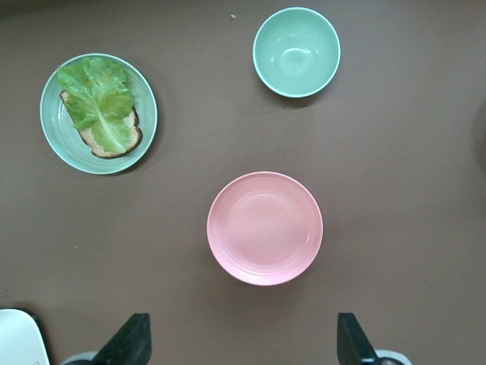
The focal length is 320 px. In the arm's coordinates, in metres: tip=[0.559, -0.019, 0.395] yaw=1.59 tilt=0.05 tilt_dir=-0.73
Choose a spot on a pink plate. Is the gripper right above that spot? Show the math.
Pink plate: at (265, 219)
Where the gripper would land: (266, 207)
Gap right in the image ≈ -0.002 m
Gap up in the image ≈ -0.021 m
Image right, in the arm's axes = (cos(yaw), sin(yaw)) = (cos(1.59), sin(1.59)) = (-0.019, 1.000)
Image up, in the arm's axes = (-sin(yaw), cos(yaw)) = (-1.000, -0.019)
Move = gap right × image right + gap up × image up = -0.002 × (-0.019, 1.000) + (-0.021) × (-1.000, -0.019) = (0.021, -0.002) m
New position = tip + move = (0.559, -0.019) + (0.021, -0.002) = (0.580, -0.021) m
Length of the move = √(0.021² + (-0.002)²) = 0.021 m
Lined up (within 0.02 m)? 0.021 ≥ 0.02, so no
